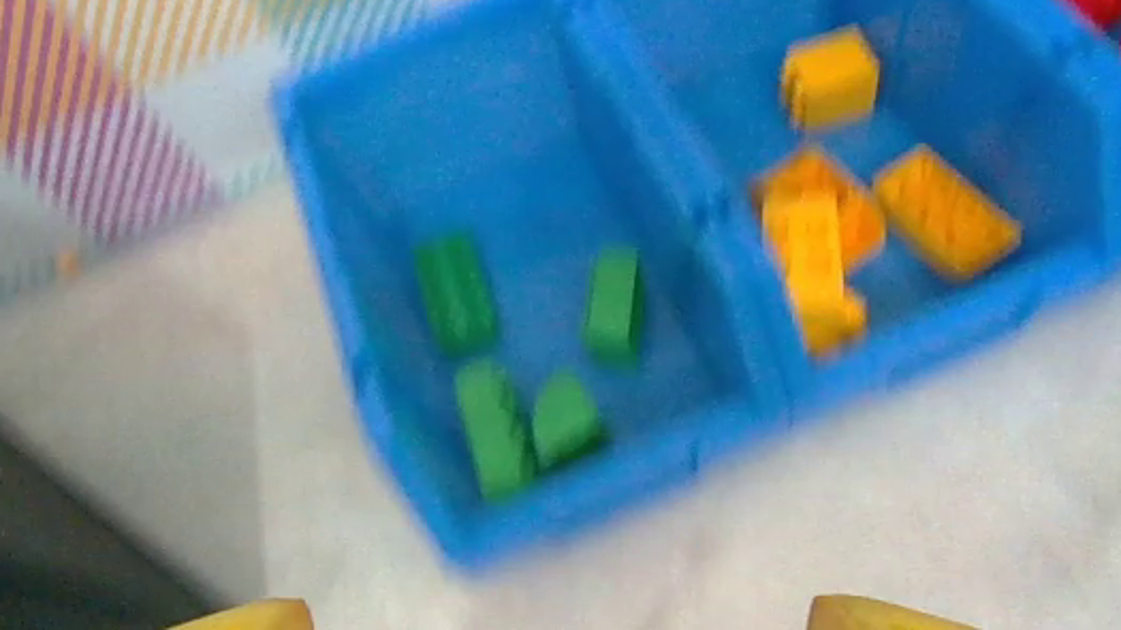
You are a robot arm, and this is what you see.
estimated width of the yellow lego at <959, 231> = 39 millimetres
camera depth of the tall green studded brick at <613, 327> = 387 millimetres
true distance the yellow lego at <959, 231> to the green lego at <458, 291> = 244 millimetres
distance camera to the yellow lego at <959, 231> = 389 millimetres
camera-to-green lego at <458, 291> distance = 433 millimetres
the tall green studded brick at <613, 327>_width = 27 millimetres
